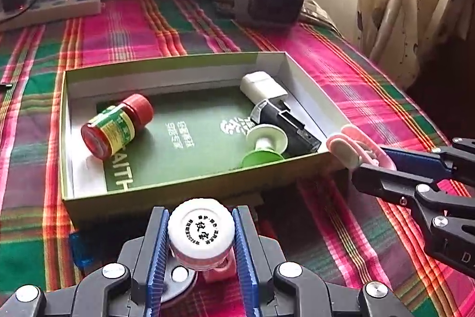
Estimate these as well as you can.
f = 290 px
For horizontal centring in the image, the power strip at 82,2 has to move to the right.
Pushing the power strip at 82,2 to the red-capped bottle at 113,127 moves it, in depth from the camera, closer
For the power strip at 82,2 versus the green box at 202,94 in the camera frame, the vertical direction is up.
